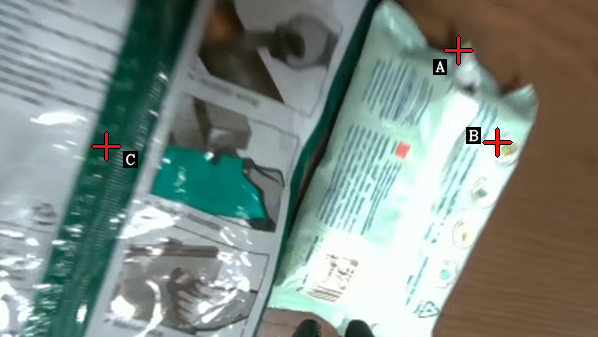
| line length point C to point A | 14.2 cm |
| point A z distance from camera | 19.6 cm |
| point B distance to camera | 19.0 cm |
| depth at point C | 17.3 cm |
